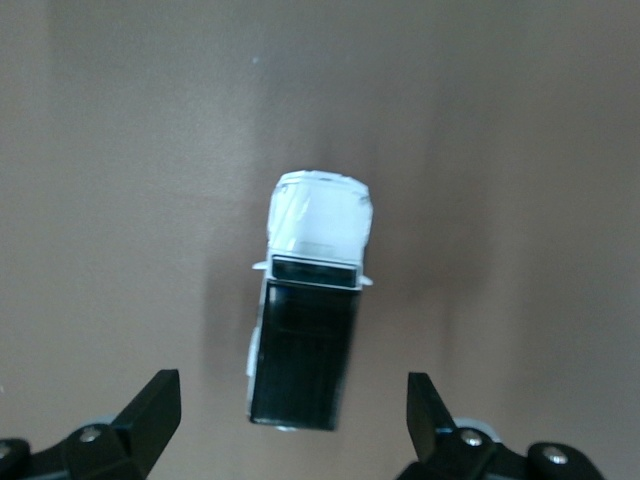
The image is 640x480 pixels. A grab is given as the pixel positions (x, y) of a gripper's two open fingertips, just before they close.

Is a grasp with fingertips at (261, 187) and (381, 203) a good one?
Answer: No

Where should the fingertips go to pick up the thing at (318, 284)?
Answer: [[246, 284], [368, 301]]

